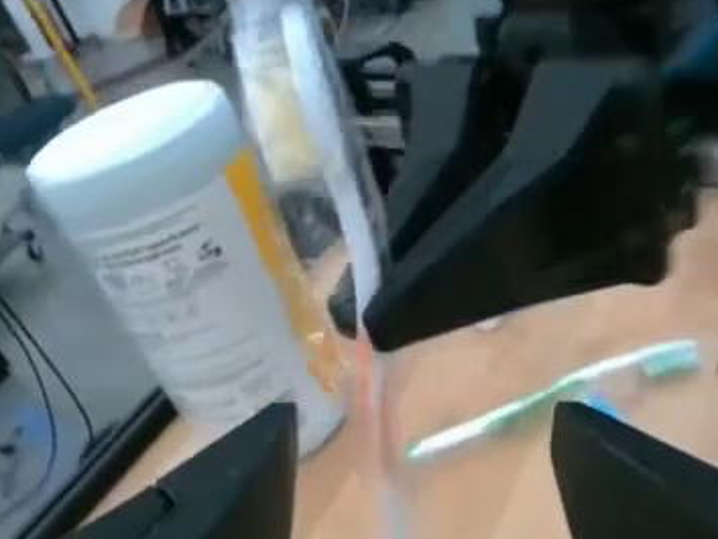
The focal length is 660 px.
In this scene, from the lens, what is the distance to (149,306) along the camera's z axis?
33.0 cm

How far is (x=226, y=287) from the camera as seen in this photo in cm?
33.2

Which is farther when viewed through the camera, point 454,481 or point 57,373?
point 57,373

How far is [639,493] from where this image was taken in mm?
77

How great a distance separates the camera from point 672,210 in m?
0.151

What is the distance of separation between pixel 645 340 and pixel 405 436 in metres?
0.156

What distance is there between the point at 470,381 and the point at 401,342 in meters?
0.285

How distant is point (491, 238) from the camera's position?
5.55 inches

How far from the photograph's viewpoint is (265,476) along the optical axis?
83mm

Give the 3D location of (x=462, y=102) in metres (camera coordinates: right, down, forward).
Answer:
(0.026, -0.041, 0.167)

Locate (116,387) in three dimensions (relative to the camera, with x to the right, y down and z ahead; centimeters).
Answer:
(-76.7, 37.5, 206.8)

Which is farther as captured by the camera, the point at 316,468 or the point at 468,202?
the point at 316,468

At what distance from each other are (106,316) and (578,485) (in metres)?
2.575

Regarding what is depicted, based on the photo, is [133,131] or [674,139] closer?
[674,139]

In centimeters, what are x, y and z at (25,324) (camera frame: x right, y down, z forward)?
(-133.5, 22.1, 262.2)

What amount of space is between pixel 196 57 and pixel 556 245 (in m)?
5.364

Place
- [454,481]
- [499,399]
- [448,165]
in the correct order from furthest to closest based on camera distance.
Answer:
1. [499,399]
2. [454,481]
3. [448,165]

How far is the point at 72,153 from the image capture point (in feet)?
1.042

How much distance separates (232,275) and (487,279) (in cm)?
20.8

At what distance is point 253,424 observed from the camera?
0.313ft

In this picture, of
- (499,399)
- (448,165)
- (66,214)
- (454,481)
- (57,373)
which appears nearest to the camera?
(448,165)

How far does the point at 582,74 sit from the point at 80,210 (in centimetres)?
23.6

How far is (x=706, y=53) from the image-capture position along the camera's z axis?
171 mm
